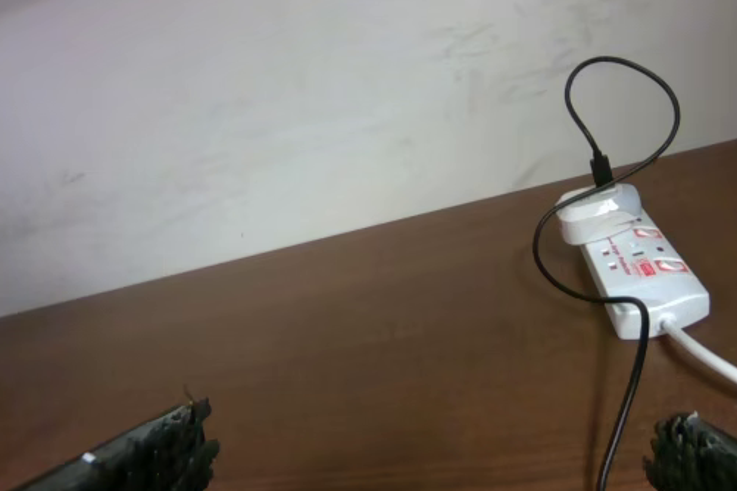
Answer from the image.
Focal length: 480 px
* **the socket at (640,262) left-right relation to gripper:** right
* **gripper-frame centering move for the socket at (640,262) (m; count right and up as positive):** [0.156, -0.086]
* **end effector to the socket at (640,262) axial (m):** 0.265
